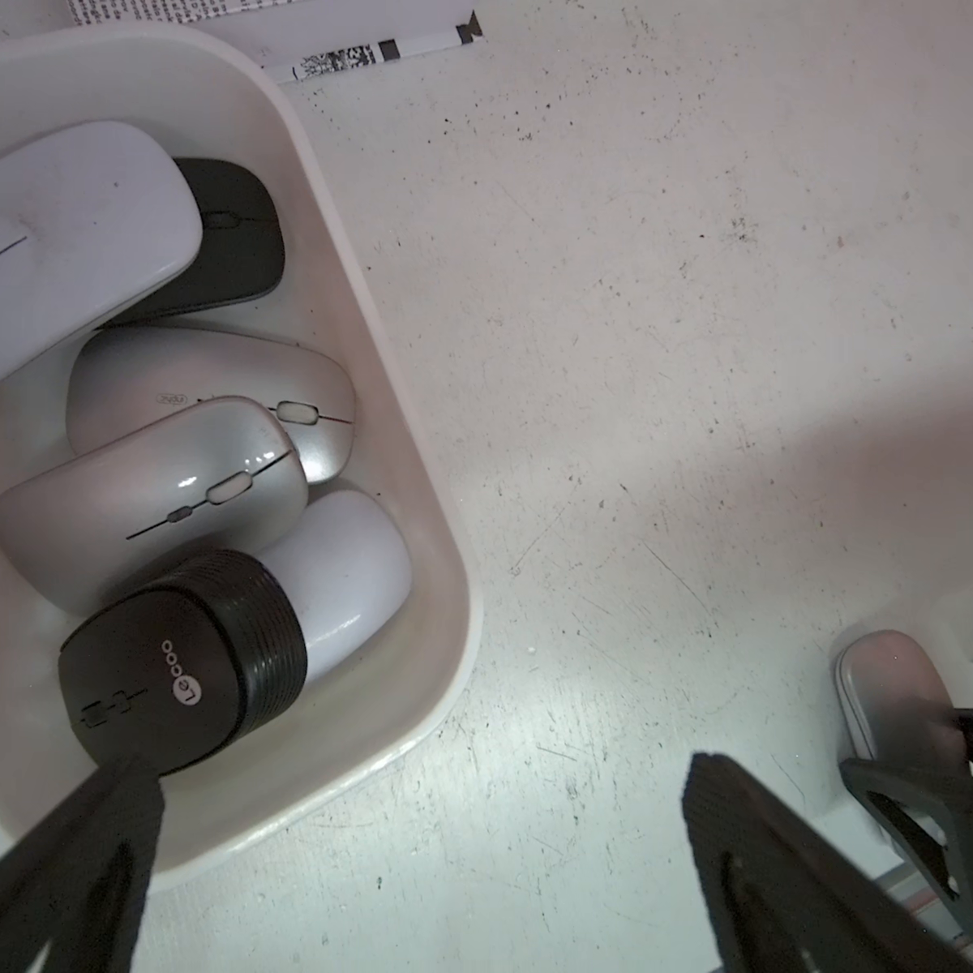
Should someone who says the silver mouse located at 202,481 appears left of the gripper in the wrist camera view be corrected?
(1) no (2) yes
1
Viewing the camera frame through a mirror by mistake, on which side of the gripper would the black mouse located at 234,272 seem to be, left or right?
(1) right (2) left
1
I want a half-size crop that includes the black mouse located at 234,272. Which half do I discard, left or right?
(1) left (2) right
2
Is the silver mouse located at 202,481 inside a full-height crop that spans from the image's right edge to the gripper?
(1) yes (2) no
2
